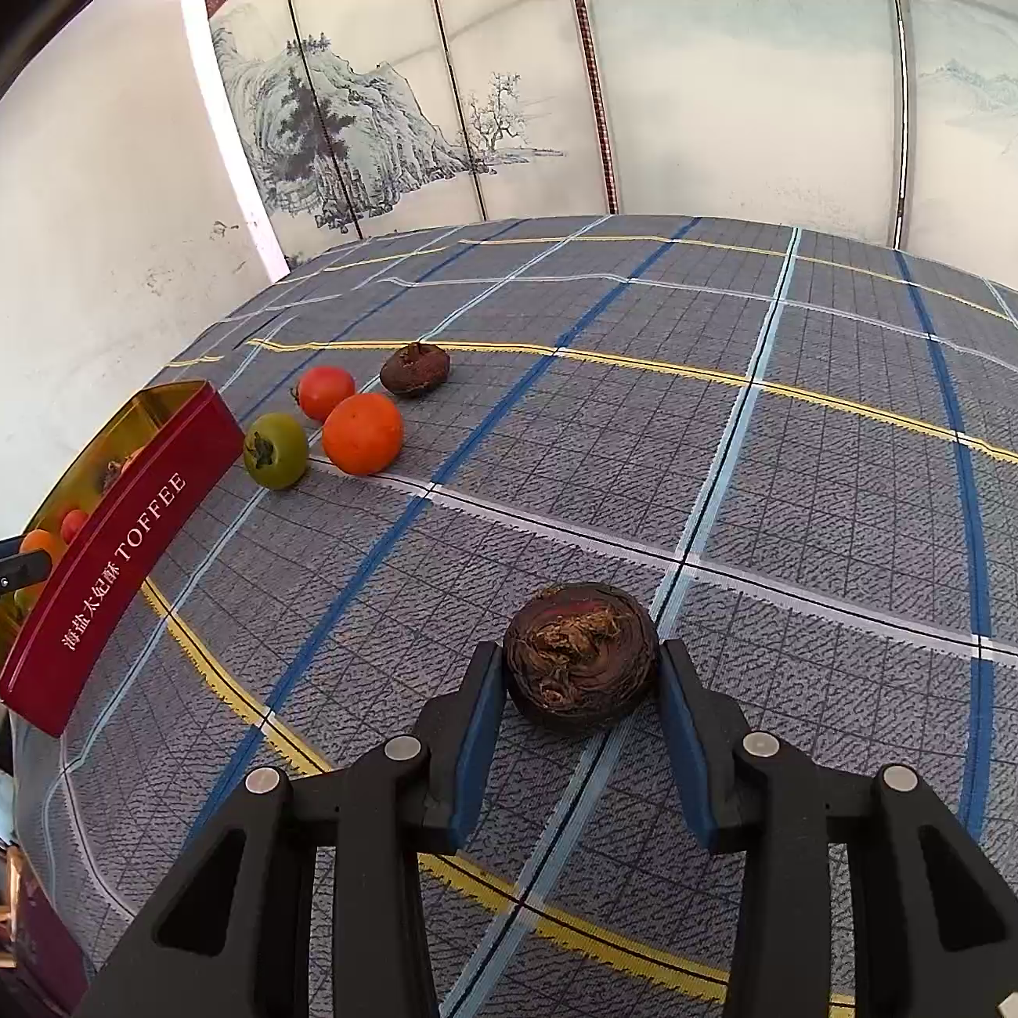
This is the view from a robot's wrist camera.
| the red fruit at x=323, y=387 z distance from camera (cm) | 22.9 |
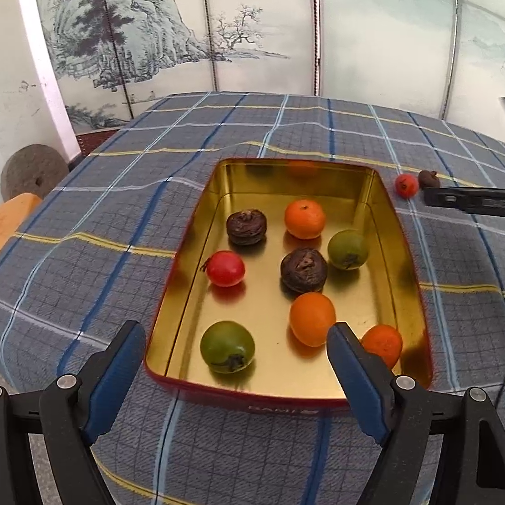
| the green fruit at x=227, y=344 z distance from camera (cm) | 17.0 |
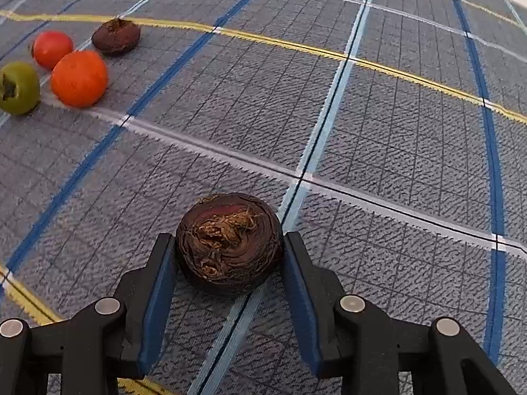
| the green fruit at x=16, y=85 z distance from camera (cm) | 18.3 |
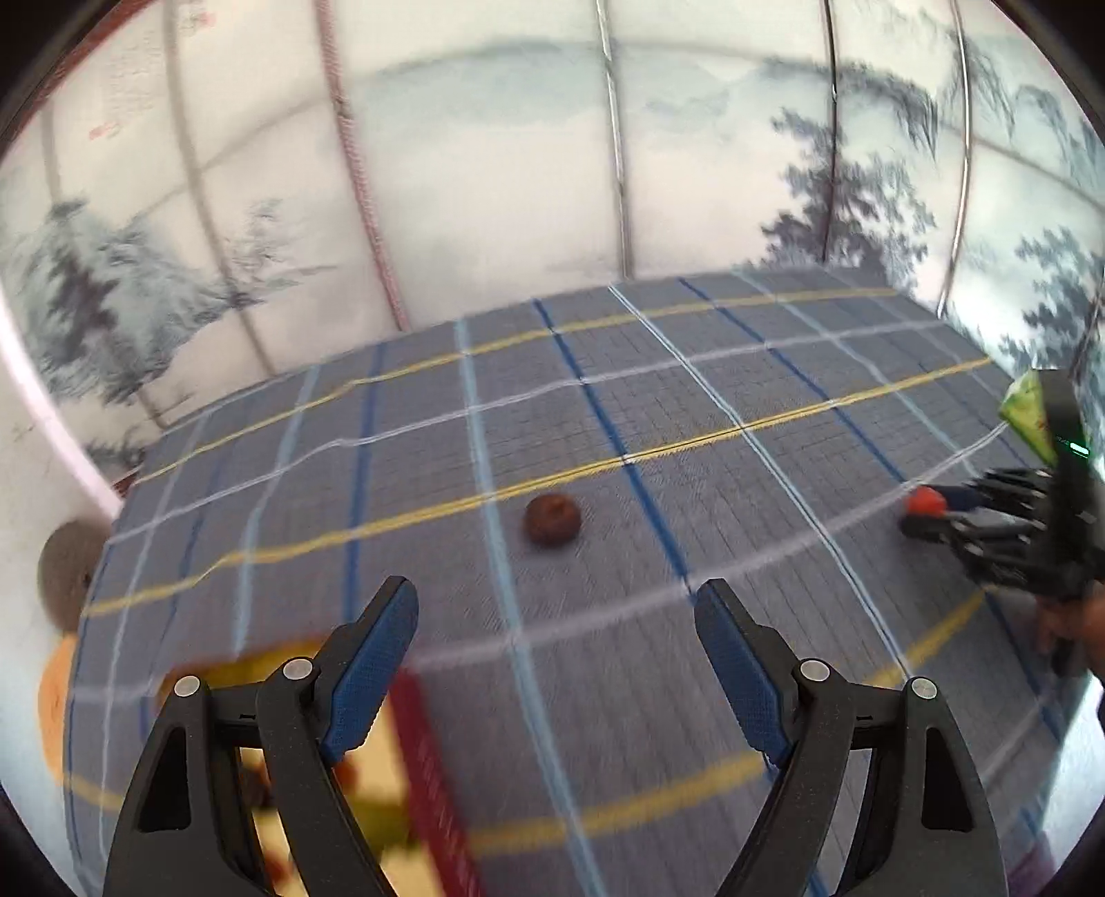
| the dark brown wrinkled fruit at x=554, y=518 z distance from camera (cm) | 25.8 |
